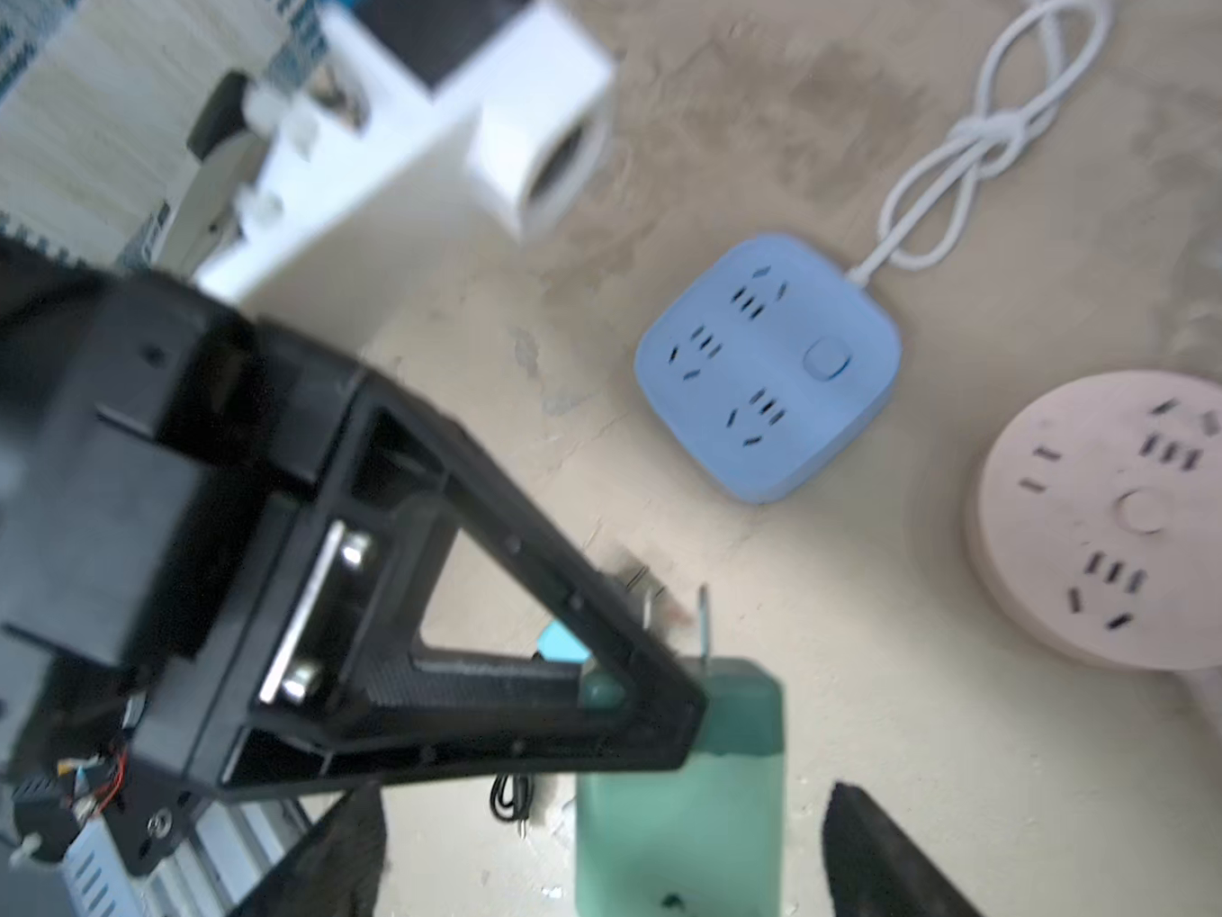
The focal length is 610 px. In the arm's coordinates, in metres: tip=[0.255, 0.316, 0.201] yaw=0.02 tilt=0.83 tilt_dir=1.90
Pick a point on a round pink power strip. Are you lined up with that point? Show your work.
Round pink power strip: pixel (1150, 516)
Going straight down, the gripper lands at: (651, 805)
Offset right in the picture ≈ 0.149 m
Offset up in the picture ≈ 0.077 m
Picture right, in the arm's axes = (cos(yaw), sin(yaw)) = (cos(0.02), sin(0.02)) = (1.000, 0.020)
Picture up, in the arm's axes = (-sin(yaw), cos(yaw)) = (-0.020, 1.000)
Move = offset right × picture right + offset up × picture up = 0.149 × (1.000, 0.020) + 0.077 × (-0.020, 1.000) = (0.147, 0.080) m
Target = tip + move = (0.255, 0.316) + (0.147, 0.080) = (0.402, 0.396) m
Length of the move = √(0.147² + 0.080²) = 0.167 m
Lined up (within 0.02 m)? 0.167 ≥ 0.02, so no
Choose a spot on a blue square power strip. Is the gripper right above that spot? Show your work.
Blue square power strip: pixel (768, 367)
Going straight down, the gripper lands at: (651, 805)
Offset right in the picture ≈ 0.025 m
Offset up in the picture ≈ 0.150 m
Picture right, in the arm's axes = (cos(yaw), sin(yaw)) = (cos(0.02), sin(0.02)) = (1.000, 0.020)
Picture up, in the arm's axes = (-sin(yaw), cos(yaw)) = (-0.020, 1.000)
Move = offset right × picture right + offset up × picture up = 0.025 × (1.000, 0.020) + 0.150 × (-0.020, 1.000) = (0.022, 0.150) m
Target = tip + move = (0.255, 0.316) + (0.022, 0.150) = (0.277, 0.466) m
Length of the move = √(0.022² + 0.150²) = 0.152 m
Lined up (within 0.02 m)? 0.152 ≥ 0.02, so no
